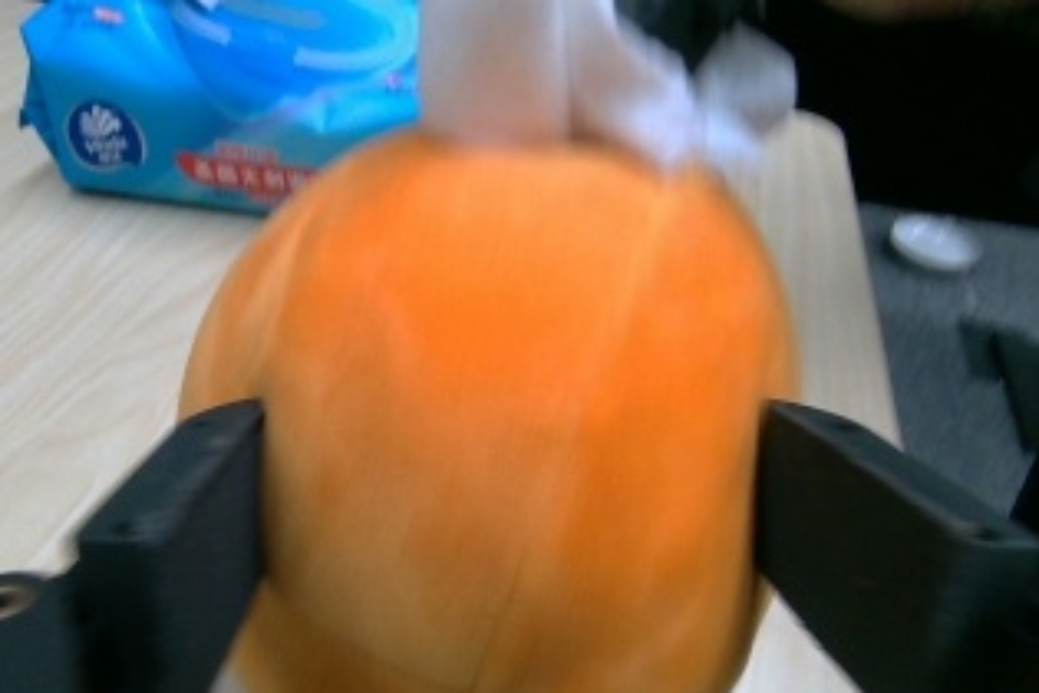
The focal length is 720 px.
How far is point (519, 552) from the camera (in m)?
0.08
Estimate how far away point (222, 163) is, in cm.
28.2
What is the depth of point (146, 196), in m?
0.30
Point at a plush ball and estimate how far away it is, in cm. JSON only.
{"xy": [493, 321], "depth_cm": 8.3}
